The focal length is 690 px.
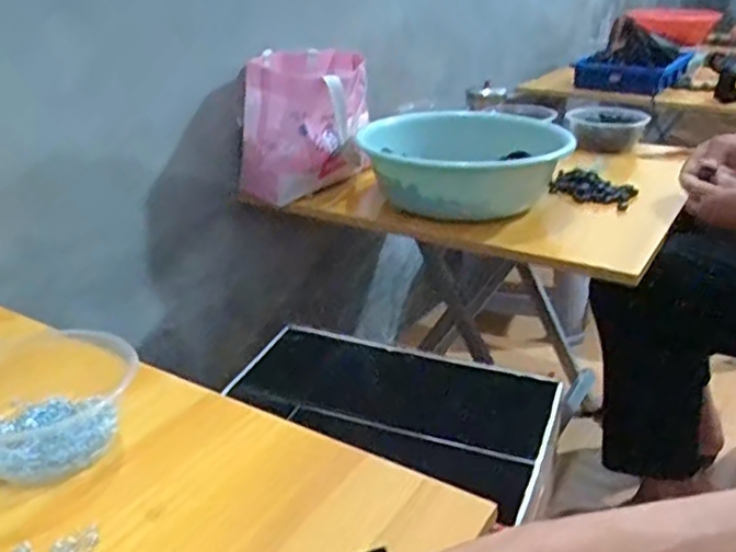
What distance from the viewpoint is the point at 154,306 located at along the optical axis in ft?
3.21

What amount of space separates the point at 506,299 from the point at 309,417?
653 millimetres

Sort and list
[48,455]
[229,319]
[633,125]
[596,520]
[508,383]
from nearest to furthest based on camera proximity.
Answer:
[596,520] < [48,455] < [508,383] < [229,319] < [633,125]

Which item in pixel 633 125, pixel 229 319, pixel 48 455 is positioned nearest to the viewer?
pixel 48 455

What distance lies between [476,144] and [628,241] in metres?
0.28

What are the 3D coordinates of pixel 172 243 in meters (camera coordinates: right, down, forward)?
(-0.277, -0.046, 0.985)

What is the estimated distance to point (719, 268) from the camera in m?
0.87

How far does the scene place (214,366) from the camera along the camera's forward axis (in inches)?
42.13

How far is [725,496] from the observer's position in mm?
294

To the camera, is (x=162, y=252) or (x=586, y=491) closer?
(x=162, y=252)

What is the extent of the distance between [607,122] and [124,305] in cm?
88.9

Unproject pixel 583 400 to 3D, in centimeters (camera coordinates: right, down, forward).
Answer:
(43.6, 25.2, 140.8)

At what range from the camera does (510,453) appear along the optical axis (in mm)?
950

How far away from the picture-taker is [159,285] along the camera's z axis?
3.210ft

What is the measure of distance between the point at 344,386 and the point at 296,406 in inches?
3.52

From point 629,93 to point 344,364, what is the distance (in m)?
1.25

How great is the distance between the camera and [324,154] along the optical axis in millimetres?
1039

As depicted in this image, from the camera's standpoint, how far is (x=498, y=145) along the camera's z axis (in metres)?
1.10

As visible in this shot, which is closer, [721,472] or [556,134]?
[556,134]

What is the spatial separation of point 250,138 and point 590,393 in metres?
0.84

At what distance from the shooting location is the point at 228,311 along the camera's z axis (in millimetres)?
1100

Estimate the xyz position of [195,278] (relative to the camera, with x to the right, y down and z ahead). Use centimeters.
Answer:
(-25.6, 0.4, 103.2)

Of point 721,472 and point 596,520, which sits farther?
point 721,472
